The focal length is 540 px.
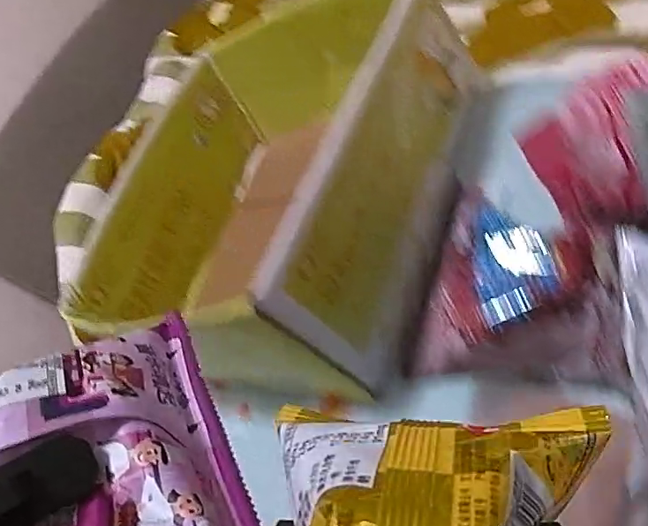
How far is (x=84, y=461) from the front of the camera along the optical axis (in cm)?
12.2

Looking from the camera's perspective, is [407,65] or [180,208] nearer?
[407,65]

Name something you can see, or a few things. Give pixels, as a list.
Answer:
- box (282,214)
- purple packet (123,487)

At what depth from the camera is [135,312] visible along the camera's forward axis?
41.4cm

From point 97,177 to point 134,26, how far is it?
2.032ft

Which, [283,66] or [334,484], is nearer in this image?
[334,484]

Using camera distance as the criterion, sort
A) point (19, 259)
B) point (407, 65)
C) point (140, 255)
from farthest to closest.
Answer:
point (19, 259), point (140, 255), point (407, 65)

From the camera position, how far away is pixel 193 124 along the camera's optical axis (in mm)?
462

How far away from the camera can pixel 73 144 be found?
1.215 m

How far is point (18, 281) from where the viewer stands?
1134 mm

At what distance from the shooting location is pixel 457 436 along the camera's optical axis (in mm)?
111

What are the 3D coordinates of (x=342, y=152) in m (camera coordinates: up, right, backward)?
(0.051, 0.007, -0.245)

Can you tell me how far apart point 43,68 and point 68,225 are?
1.902 ft

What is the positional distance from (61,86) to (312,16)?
1099mm

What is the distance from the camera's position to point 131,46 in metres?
1.353

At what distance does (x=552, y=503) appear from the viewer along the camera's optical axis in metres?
0.102

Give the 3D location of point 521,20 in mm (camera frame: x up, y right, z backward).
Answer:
(369, 262, -701)

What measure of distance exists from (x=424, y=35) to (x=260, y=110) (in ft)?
0.751
